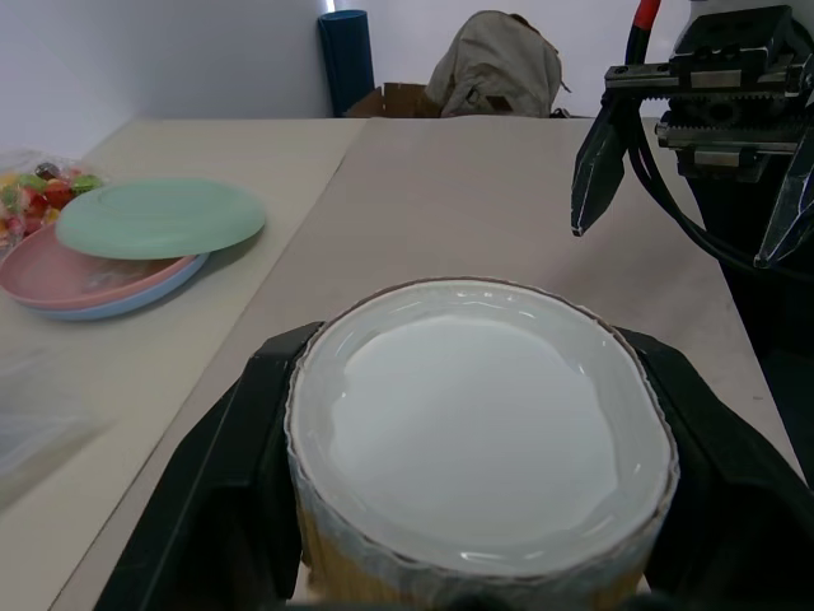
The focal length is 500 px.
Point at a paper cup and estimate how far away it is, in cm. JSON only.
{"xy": [481, 444], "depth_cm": 6.3}
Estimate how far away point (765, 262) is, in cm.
15.5
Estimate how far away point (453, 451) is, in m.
0.06
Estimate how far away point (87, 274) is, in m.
0.47
